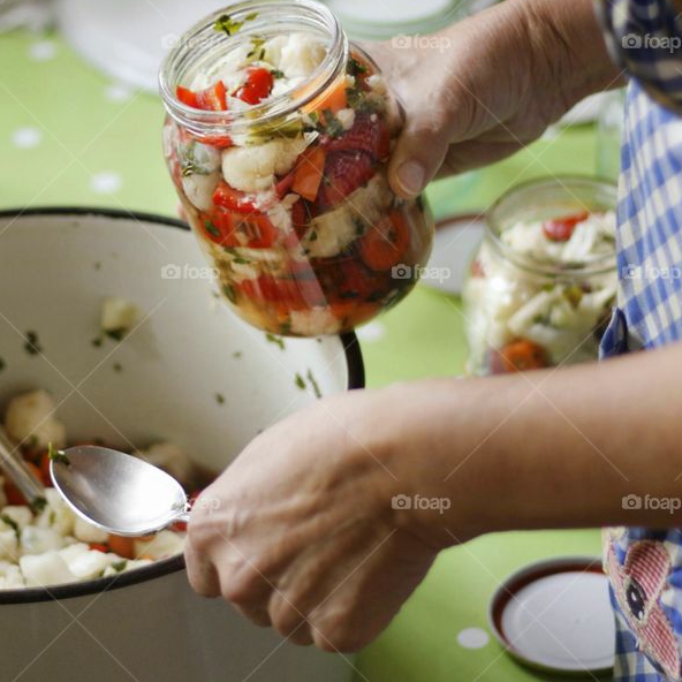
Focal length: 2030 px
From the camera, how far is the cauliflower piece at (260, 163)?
~29.3 inches.
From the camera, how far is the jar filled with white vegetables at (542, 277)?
~37.3 inches.
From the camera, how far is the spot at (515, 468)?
~25.8 inches.
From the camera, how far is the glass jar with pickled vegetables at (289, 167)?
~29.4 inches.
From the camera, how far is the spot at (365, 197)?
~30.0 inches.
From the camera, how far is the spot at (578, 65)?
~32.5 inches.
